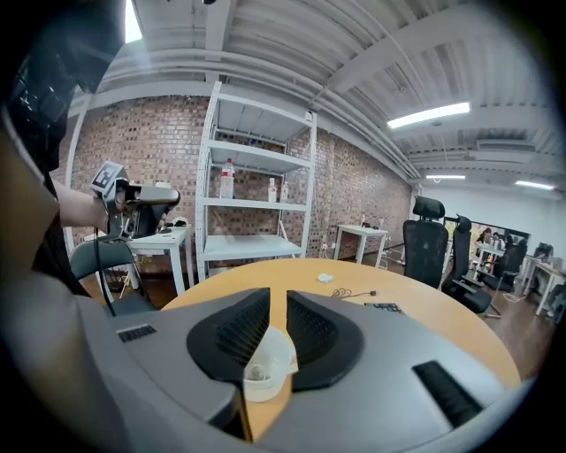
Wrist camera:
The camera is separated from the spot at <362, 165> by 2.21 meters.
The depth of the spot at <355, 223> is 2.38 meters.
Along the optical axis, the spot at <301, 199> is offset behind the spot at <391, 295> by 1.47 meters.
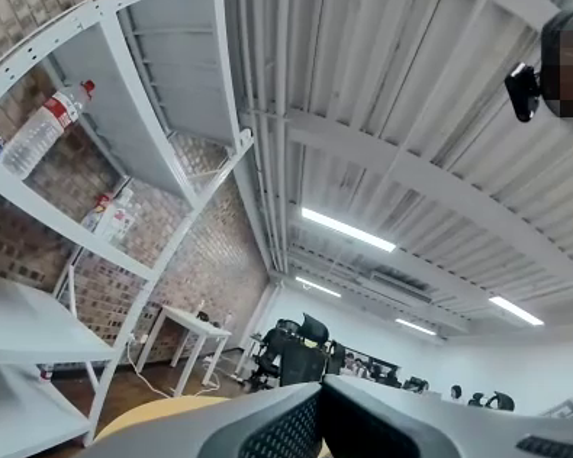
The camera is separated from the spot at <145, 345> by 1.73 meters.
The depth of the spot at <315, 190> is 2.89 meters.
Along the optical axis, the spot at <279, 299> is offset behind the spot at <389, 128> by 2.44 meters.
